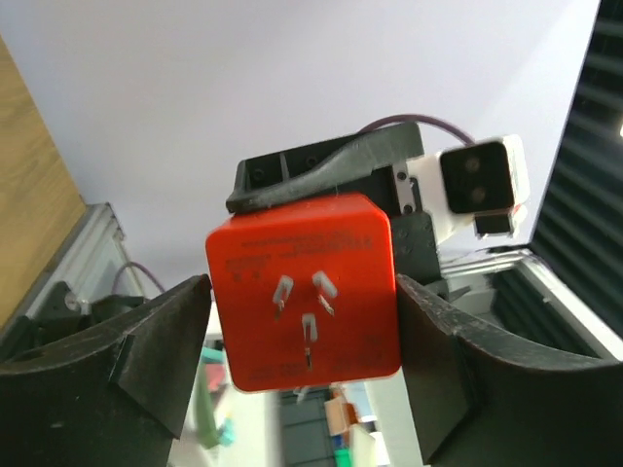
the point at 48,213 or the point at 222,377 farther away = point at 222,377
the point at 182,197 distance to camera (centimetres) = 76
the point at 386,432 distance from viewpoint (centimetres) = 264
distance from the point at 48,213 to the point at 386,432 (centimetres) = 265
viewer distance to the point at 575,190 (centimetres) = 259
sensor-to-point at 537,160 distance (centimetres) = 79
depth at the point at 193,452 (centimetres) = 75
